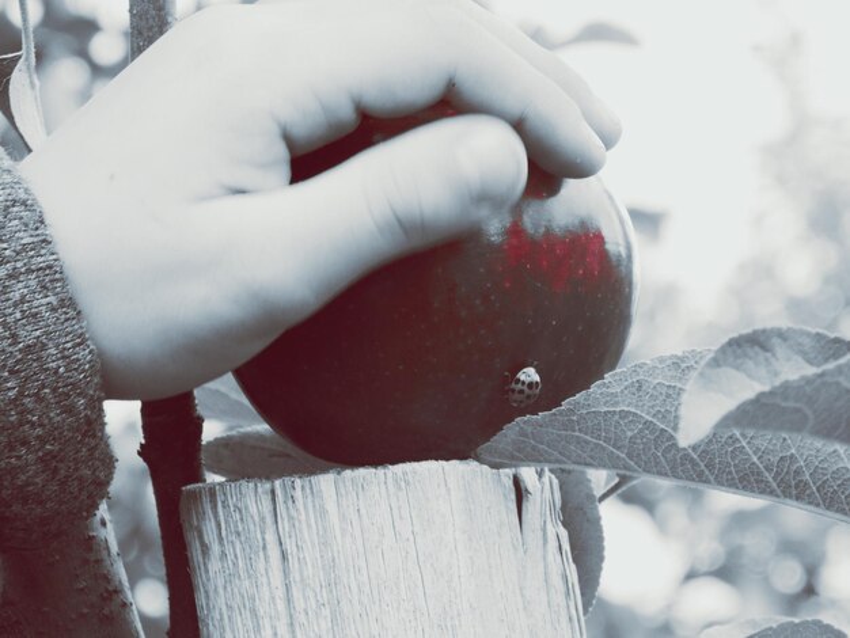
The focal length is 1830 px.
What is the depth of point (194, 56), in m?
0.280
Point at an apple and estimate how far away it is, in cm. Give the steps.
Position in the image: (455, 326)
Opposite edges: (268, 421), (632, 236)
Size in the image = √((632 - 268)² + (421 - 236)²) = 408 px
Physical size ≈ 6.5 cm
Distance from the camera = focal length × physical size / size in the image = 1830 × 6.5 / 408 = 29.2 cm
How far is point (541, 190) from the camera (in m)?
0.296
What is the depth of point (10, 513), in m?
0.275
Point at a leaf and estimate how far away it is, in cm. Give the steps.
Position in the image: (583, 531)
Opposite edges: (572, 470), (589, 611)
Size in the image = √((589 - 572)² + (611 - 470)²) = 142 px
Physical size ≈ 2.7 cm
Distance from the camera = focal length × physical size / size in the image = 1830 × 2.7 / 142 = 34.8 cm
